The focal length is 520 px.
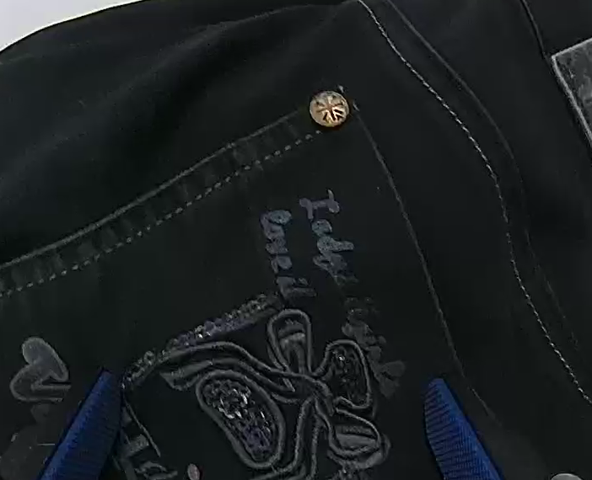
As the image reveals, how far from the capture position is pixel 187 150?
0.447ft

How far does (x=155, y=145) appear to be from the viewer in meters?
0.136

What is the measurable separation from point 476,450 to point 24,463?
3.05 inches

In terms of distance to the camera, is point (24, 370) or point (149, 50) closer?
point (24, 370)

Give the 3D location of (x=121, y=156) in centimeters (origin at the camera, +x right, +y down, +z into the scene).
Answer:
(-4.6, -2.3, 13.2)

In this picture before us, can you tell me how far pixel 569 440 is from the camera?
119 millimetres

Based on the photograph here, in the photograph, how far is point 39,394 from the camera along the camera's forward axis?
0.104 m

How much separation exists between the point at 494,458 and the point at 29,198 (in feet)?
0.406

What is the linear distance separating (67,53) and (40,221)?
0.065 m

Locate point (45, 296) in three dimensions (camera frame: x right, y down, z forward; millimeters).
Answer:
(-60, 13, 115)

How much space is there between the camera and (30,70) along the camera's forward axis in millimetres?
149

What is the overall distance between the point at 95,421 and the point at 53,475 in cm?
2.2

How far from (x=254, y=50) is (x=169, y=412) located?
10.5 cm

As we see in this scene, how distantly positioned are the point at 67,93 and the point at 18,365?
0.275 ft

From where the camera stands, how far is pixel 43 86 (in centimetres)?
14.6

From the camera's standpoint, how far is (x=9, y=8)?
0.219 m

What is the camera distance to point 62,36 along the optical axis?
0.527ft

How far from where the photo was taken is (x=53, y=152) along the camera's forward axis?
0.130 meters

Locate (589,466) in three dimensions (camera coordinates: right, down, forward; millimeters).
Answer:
(81, 62, 117)
